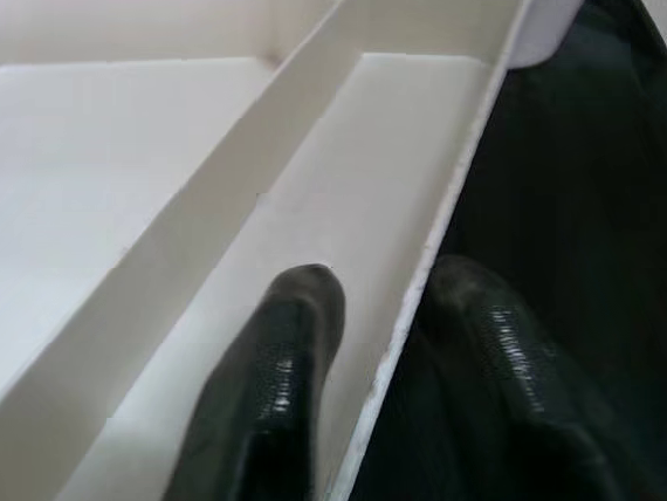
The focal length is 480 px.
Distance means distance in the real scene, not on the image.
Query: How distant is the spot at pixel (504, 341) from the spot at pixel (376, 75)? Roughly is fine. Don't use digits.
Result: seventeen centimetres
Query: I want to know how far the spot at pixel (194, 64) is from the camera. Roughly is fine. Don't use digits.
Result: twenty-five centimetres
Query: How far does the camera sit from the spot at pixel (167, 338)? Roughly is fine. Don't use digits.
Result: thirteen centimetres
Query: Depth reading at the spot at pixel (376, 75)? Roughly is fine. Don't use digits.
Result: twenty-one centimetres
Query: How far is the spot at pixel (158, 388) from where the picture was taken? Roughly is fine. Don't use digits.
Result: thirteen centimetres
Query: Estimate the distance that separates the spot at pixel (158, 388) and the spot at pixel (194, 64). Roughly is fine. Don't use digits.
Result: eighteen centimetres
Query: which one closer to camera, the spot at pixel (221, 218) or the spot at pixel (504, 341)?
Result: the spot at pixel (504, 341)
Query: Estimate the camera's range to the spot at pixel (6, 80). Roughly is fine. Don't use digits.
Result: twenty-six centimetres
